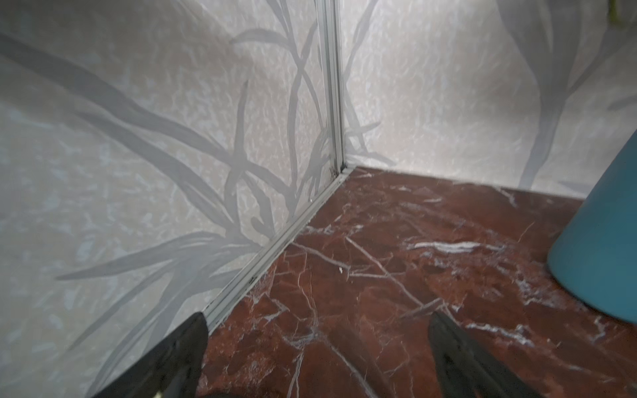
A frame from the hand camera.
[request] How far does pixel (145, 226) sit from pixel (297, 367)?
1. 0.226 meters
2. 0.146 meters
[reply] 1
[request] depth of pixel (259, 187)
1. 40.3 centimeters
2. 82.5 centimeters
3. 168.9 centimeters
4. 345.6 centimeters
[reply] 1
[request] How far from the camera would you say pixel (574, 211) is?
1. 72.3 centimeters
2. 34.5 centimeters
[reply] 2
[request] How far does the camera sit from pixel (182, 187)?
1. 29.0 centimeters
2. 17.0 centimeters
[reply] 1
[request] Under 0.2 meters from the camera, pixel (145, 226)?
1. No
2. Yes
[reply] 1
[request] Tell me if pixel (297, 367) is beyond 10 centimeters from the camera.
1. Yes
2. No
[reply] 1
